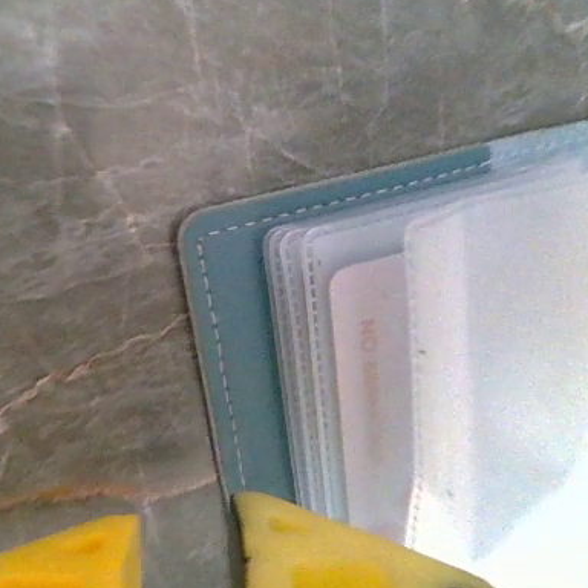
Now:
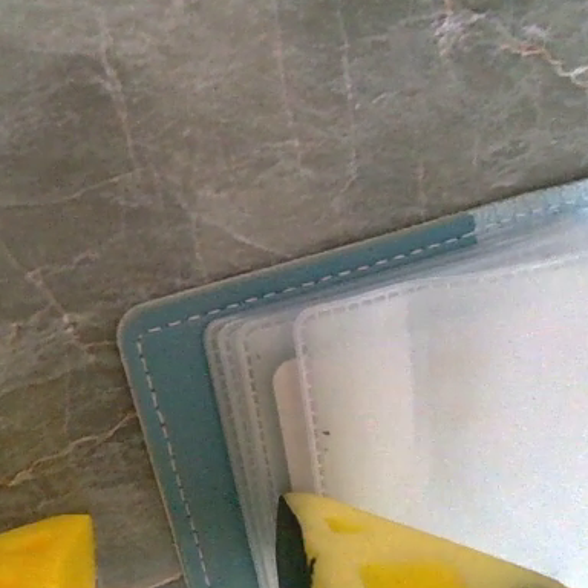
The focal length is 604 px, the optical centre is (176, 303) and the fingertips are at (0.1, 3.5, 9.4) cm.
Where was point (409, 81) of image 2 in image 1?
[435, 23]
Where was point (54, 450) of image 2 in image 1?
[110, 347]
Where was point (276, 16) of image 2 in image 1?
out of view
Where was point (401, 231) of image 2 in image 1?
[427, 158]
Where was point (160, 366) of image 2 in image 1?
[216, 269]
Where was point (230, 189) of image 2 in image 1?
[281, 107]
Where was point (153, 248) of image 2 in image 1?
[211, 158]
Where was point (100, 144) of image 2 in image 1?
[171, 56]
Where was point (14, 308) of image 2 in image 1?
[84, 205]
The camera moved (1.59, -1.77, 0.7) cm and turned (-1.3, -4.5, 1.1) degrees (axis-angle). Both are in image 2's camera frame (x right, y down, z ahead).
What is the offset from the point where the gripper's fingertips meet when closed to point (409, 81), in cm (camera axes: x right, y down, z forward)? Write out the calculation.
Match in image 1: (435, 23)
Lens distortion: small
Corrected for the turn = (435, 23) rotated by (1.3, 4.5, -1.1) degrees = (491, -11)
Shift in y = -11 - 81 = -92 px
Pixels from centre = -11 - 303 = -314 px
Depth = (focal length · move down - pixels from centre · move ahead) / shift = (604 · (-1.77) - (-314) · 0.7) / (-92) = (-1069.08 - (-219.8)) / (-92) = -849.28 / (-92) = 9.2 cm
Right of the camera = (x - centre x) · depth / focal length = (409 - 176) · 9.2 / 604 = 3.5 cm
Down from the camera = (y - centre y) · depth / focal length = (81 - 303) · 9.2 / 604 = -3.4 cm
From the fingertips = (right, down, depth) - fingertips = (3.5, -3.4, 9.2) - (0.1, 3.5, 9.4) = (3.4, -6.9, -0.2) cm
Between the fingers? no
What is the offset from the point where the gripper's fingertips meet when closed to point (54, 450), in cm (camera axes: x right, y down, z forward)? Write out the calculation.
Match in image 1: (110, 347)
Lens distortion: small
Corrected for the turn = (110, 347) rotated by (1.3, 4.5, -1.1) degrees = (158, 334)
Shift in y = 334 - 450 = -116 px
Pixels from centre = 334 - 303 = 31 px
Depth = (focal length · move down - pixels from centre · move ahead) / shift = (604 · (-1.77) - 31 · 0.7) / (-116) = (-1069.08 - 21.7) / (-116) = -1090.78 / (-116) = 9.4 cm
Right of the camera = (x - centre x) · depth / focal length = (54 - 176) · 9.4 / 604 = -1.9 cm
Down from the camera = (y - centre y) · depth / focal length = (450 - 303) · 9.4 / 604 = 2.3 cm
From the fingertips = (right, down, depth) - fingertips = (-1.9, 2.3, 9.4) - (0.1, 3.5, 9.4) = (-2.0, -1.2, 0.0) cm
Between the fingers? maybe
